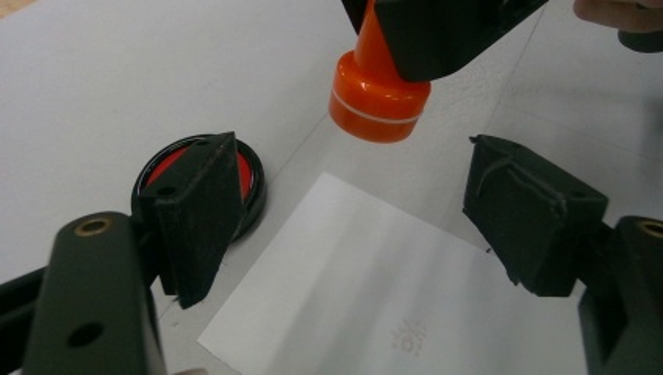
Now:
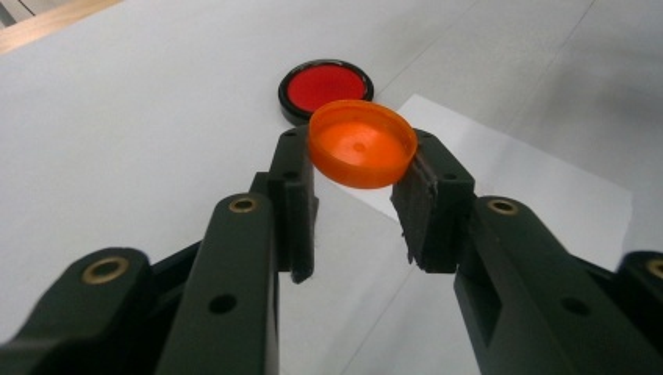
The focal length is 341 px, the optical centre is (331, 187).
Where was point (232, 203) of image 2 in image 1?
on the gripper
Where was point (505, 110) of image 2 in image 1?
[440, 186]
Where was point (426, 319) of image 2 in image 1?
out of view
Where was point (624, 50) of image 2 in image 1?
[579, 81]
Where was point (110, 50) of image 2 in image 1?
out of view
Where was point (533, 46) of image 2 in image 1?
[474, 81]
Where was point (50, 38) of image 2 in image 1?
out of view
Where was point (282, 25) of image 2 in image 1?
[159, 76]
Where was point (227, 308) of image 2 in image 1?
on the gripper
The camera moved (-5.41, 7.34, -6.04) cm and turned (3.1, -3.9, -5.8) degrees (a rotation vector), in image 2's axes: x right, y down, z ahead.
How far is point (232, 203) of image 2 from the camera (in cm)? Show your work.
Match in image 1: it moves with the camera, so can't triangulate
Depth ≈ 7.8 cm
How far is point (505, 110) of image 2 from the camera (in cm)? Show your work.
Match in image 1: (440, 186)
Lens distortion: small
Corrected for the turn = (440, 186) rotated by (-3.1, 3.9, 5.8) degrees = (465, 217)
Shift in y = 217 - 110 = 107 px
Pixels from centre = 217 - 187 = 30 px
Depth = (focal length · move down - pixels from centre · move ahead) / shift = (341 · 7.34 - 30 · (-6.04)) / 107 = (2502.94 - (-181.2)) / 107 = 2684.14 / 107 = 25.1 cm
